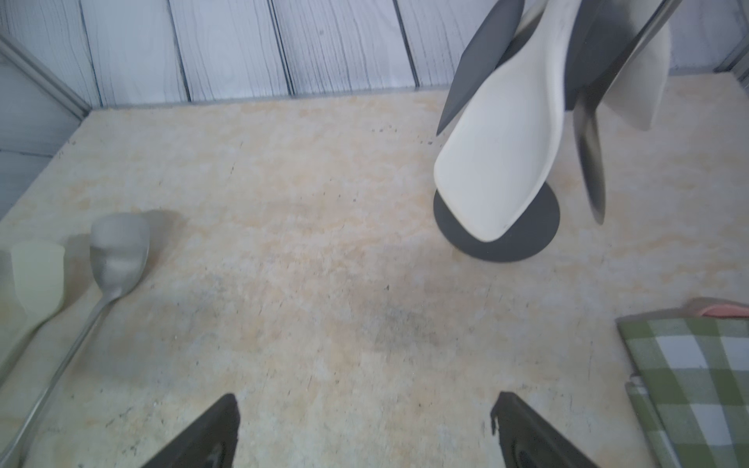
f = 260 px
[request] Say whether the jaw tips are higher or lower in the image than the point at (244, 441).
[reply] higher
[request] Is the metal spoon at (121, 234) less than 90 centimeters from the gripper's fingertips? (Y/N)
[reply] Y
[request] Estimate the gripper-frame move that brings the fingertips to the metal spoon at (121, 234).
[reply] left by 32.7 centimeters, then down by 4.9 centimeters, then forward by 24.7 centimeters
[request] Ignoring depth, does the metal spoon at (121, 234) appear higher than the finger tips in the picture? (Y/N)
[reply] Y
